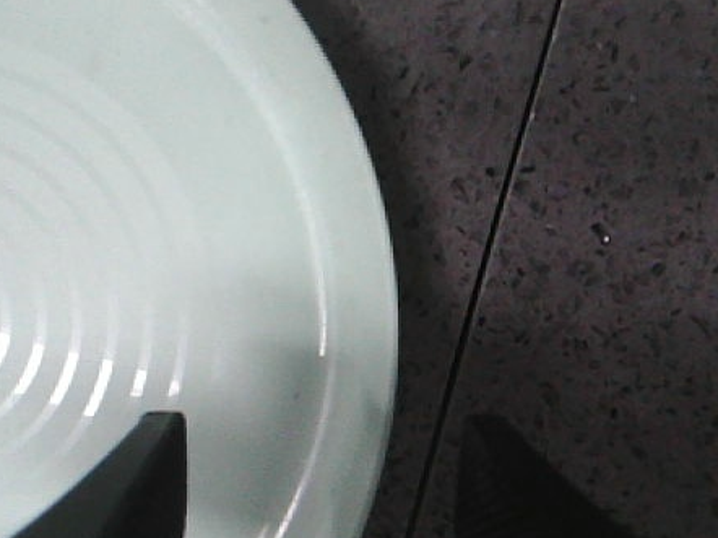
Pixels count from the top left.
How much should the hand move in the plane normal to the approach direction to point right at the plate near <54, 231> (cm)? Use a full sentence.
The alignment correction needed for the plate near <54, 231> in the gripper frame is 5.2 centimeters to the left and 2.2 centimeters up.
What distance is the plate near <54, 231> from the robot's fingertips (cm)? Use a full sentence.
Measured from the fingertips, the plate near <54, 231> is 7.4 centimeters away.
